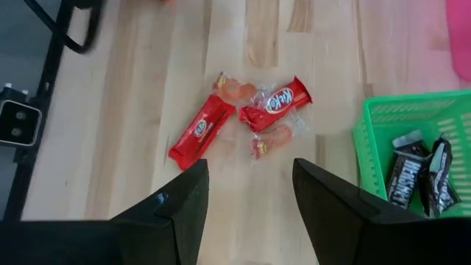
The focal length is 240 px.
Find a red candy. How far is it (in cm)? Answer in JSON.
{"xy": [187, 151], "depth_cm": 26.0}
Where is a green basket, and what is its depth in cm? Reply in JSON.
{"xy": [436, 112], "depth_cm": 24.4}
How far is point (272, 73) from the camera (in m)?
0.286
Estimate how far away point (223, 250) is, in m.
0.245
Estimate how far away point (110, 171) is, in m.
0.268
